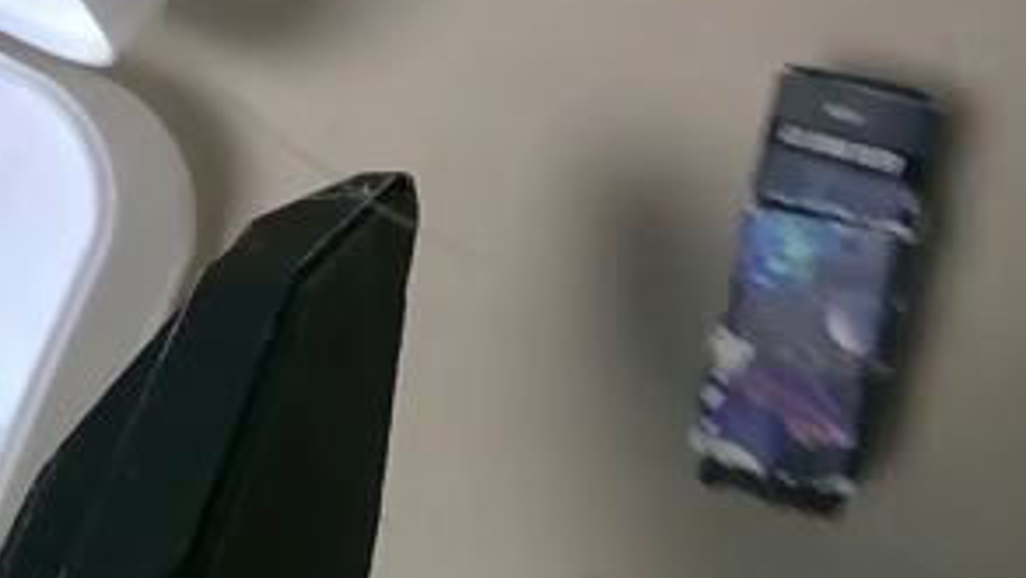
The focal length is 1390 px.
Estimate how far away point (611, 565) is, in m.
0.15
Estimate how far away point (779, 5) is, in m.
0.15
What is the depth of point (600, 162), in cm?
15.4
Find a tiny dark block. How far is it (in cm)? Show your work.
Pixel: (824, 289)
Edge pixels: (774, 503), (880, 78)
Apparent span = √((880 - 774)² + (503 - 78)²) = 438 px
Actual span ≈ 4.3 cm
Distance = focal length × actual span / apparent span = 1390 × 4.3 / 438 = 13.6 cm
